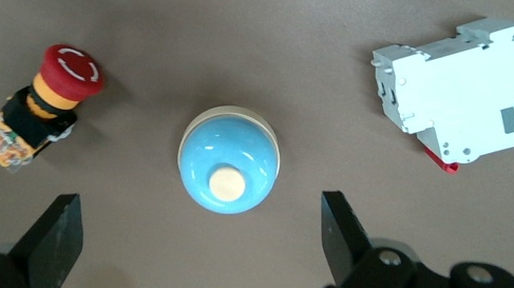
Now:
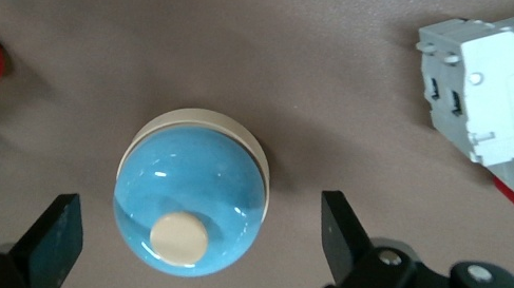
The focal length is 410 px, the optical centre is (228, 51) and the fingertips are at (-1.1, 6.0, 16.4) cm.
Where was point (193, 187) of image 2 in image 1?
[232, 153]
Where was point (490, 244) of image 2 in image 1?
[415, 184]
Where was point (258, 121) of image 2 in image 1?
[270, 113]
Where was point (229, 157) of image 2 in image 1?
[254, 135]
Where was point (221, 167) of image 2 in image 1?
[249, 141]
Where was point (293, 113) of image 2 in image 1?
[294, 107]
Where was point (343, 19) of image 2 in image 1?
[325, 46]
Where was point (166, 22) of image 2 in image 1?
[210, 49]
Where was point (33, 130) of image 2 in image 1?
[118, 124]
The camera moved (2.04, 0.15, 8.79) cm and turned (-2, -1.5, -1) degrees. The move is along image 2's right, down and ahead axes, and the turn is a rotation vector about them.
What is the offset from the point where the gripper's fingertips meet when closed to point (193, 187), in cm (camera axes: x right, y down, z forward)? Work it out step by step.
Same point in image 1: (232, 153)
Lens distortion: small
With the camera's turn undone = (232, 153) rotated by (2, 1.5, 1) degrees = (241, 138)
Parallax in y = 138 - 187 = -49 px
Pixels from centre = 138 - 51 = 87 px
Depth = (focal length * move down - pixels from centre * move ahead) / parallax = (410 * 0.15 - 87 * 8.79) / (-49) = (61.5 - 764.73) / (-49) = -703.23 / (-49) = 14.4 cm
Right of the camera = (x - centre x) * depth / focal length = (193 - 228) * 14.4 / 410 = -1.2 cm
Down from the camera = (y - centre y) * depth / focal length = (187 - 51) * 14.4 / 410 = 4.8 cm
Offset = (right, down, depth) - fingertips = (-1.2, 4.8, 14.4) - (-1.1, 6.0, 16.4) = (-0.1, -1.2, -2.0) cm
Between the fingers? maybe
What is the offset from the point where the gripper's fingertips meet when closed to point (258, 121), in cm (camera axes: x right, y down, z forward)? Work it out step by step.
Same point in image 1: (270, 113)
Lens distortion: small
With the camera's turn undone = (270, 113) rotated by (2, 1.5, 1) degrees = (280, 99)
Parallax in x = 280 - 258 = 22 px
Pixels from centre = 280 - 228 = 52 px
Depth = (focal length * move right - pixels from centre * move ahead) / parallax = (410 * 2.04 - 52 * 8.79) / 22 = (836.4 - 457.08) / 22 = 379.32 / 22 = 17.2 cm
Right of the camera = (x - centre x) * depth / focal length = (258 - 228) * 17.2 / 410 = 1.3 cm
Down from the camera = (y - centre y) * depth / focal length = (121 - 51) * 17.2 / 410 = 2.9 cm
Offset = (right, down, depth) - fingertips = (1.3, 2.9, 17.2) - (-1.1, 6.0, 16.4) = (2.4, -3.1, 0.8) cm
Between the fingers? no
